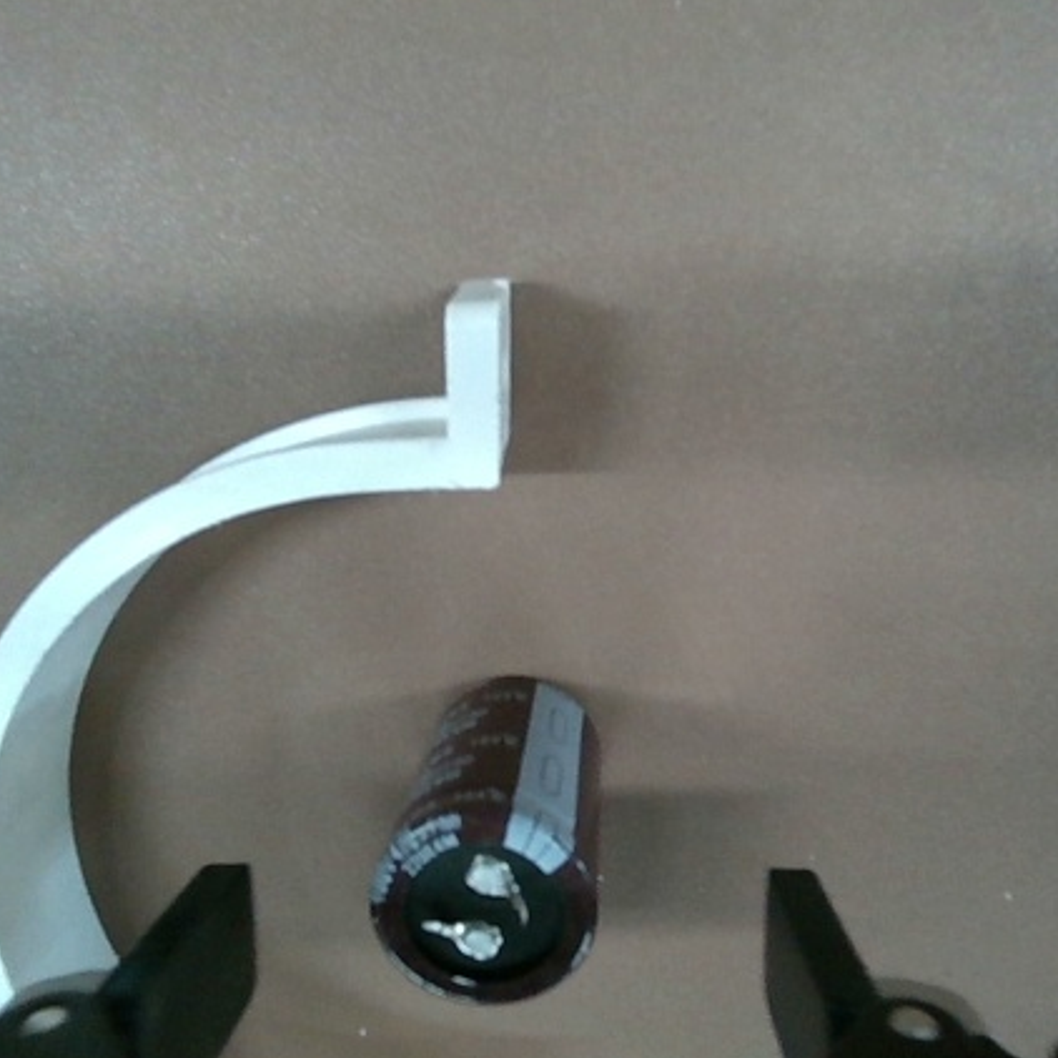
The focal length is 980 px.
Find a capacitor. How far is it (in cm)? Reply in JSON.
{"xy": [490, 833], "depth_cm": 12.3}
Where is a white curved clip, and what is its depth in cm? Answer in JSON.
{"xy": [28, 743], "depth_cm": 15.3}
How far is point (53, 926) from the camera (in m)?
0.168
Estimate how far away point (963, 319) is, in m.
0.144
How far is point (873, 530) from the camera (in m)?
0.154
